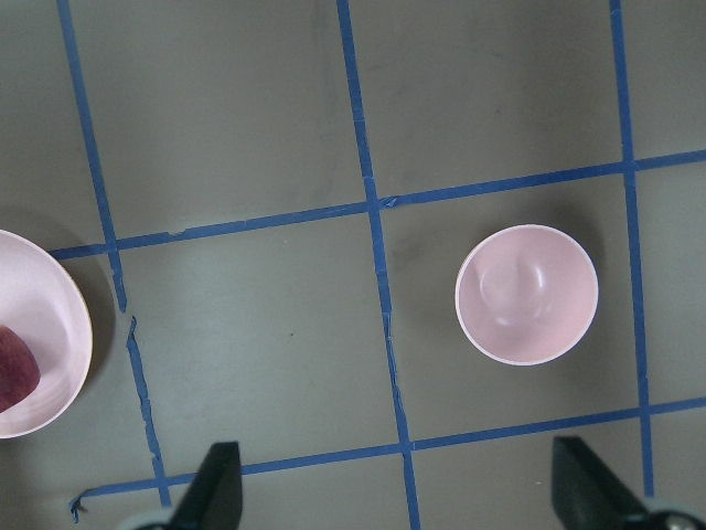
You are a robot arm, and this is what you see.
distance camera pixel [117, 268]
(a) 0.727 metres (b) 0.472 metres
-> (b)
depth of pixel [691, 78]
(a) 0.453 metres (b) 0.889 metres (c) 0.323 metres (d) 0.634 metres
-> (a)
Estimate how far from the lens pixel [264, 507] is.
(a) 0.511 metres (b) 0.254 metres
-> (a)
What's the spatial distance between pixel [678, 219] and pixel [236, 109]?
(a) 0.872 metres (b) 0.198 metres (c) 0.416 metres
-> (c)
